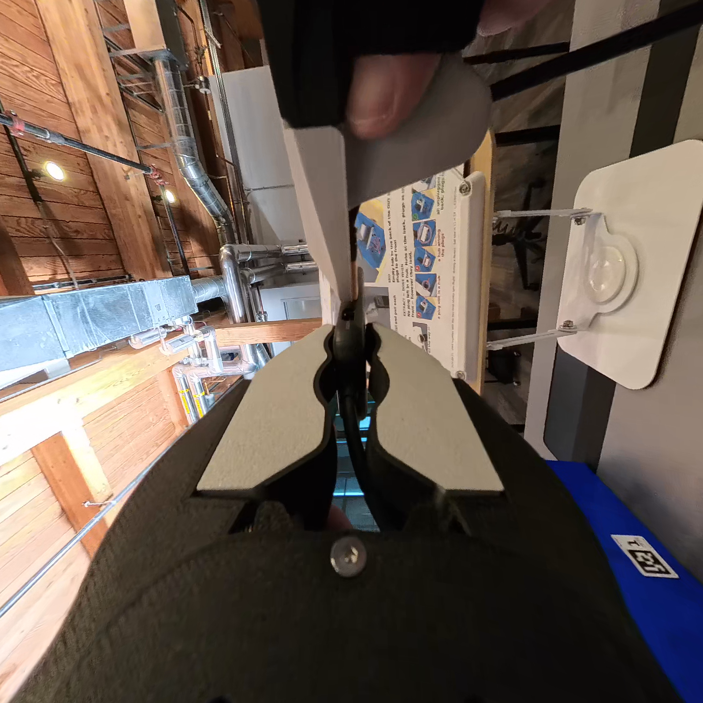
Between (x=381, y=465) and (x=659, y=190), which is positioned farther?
(x=659, y=190)

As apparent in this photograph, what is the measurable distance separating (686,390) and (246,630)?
0.379 metres

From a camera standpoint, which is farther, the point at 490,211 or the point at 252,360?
the point at 252,360

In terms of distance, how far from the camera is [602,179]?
13.12 inches

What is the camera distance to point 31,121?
2.119 m

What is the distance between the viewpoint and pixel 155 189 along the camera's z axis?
3.195m

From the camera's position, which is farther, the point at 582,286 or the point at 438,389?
the point at 582,286

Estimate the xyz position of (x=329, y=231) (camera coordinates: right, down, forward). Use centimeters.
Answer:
(-0.7, -3.9, 9.7)

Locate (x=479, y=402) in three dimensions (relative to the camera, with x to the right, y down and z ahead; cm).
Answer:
(3.7, 1.5, 8.4)

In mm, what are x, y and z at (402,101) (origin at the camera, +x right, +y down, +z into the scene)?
(13, -62, 74)

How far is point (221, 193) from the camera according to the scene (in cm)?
364.3

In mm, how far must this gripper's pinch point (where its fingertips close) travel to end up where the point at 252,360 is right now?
3264

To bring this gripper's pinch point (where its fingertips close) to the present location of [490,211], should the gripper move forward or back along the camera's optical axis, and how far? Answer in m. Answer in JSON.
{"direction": "forward", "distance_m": 0.145}

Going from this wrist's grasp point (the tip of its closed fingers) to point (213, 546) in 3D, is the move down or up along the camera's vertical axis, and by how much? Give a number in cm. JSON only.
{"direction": "down", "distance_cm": 4.4}

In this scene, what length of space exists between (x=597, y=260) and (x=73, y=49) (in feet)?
12.398

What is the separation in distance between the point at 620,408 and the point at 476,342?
18.5cm

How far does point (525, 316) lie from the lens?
84.76 inches

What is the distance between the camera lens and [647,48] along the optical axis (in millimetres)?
275

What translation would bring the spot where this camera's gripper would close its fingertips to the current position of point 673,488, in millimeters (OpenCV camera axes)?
(302, 139, 135)

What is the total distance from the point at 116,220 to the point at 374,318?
3.294 meters

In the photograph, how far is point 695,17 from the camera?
9.5 cm

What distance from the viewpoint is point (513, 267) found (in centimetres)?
229.3

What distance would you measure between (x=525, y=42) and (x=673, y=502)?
9.405 feet

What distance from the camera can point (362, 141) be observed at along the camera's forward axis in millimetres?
84

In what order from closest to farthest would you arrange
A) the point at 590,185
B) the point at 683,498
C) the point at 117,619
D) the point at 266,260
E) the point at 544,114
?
the point at 117,619, the point at 683,498, the point at 590,185, the point at 544,114, the point at 266,260

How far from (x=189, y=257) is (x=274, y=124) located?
6.950 ft

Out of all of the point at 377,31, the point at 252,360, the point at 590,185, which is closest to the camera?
the point at 377,31
